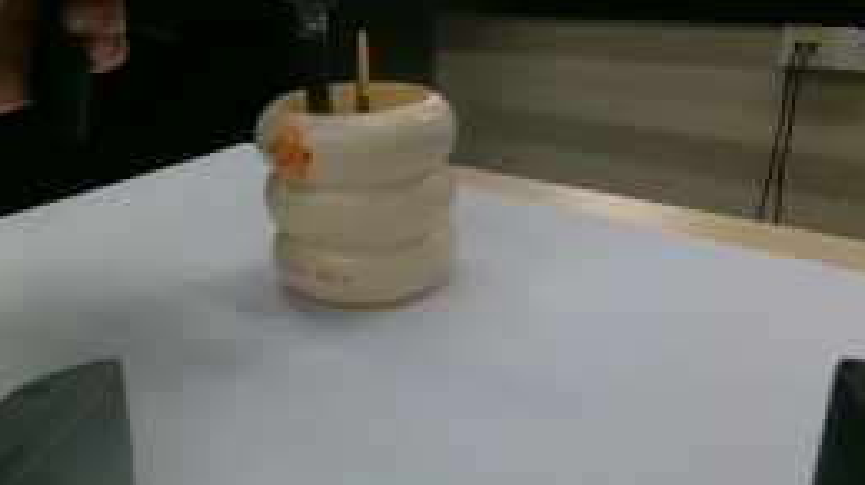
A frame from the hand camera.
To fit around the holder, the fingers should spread 3.8 in.
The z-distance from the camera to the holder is 13.6 in.
